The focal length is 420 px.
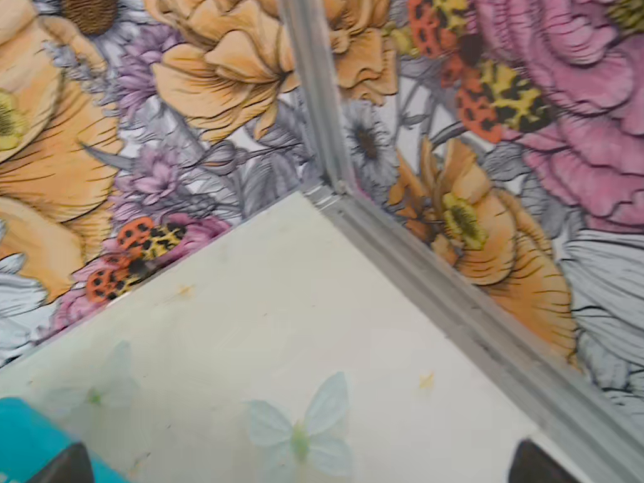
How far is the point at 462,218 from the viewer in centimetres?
45.3

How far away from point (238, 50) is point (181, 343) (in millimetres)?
327

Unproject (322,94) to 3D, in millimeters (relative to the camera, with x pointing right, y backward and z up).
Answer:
(-1, -546, 181)

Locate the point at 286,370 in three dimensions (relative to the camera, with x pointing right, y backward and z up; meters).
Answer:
(-0.036, -0.426, -0.121)

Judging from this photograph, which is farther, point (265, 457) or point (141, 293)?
point (141, 293)

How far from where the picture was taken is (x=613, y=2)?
23.2cm

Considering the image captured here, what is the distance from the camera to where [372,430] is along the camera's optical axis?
14.69 inches

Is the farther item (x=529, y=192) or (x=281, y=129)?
(x=281, y=129)

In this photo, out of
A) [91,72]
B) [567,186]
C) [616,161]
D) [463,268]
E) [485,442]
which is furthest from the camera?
[463,268]

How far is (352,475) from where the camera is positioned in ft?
1.162

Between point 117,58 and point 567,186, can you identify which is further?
point 117,58

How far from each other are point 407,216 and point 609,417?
0.922 feet

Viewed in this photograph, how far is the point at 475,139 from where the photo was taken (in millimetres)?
374

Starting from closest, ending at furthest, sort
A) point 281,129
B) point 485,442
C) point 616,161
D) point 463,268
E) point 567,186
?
point 616,161, point 567,186, point 485,442, point 463,268, point 281,129

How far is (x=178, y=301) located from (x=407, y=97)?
13.64 inches

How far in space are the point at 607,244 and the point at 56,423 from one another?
0.532 metres

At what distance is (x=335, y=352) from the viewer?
42.8 cm

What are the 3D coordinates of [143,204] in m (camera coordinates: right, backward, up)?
(-0.230, -0.523, 0.044)

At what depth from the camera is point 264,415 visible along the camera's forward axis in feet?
1.310

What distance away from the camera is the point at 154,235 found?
556 millimetres

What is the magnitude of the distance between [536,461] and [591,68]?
0.252 m

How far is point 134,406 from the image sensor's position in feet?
1.414

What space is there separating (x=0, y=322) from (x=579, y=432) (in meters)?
0.623
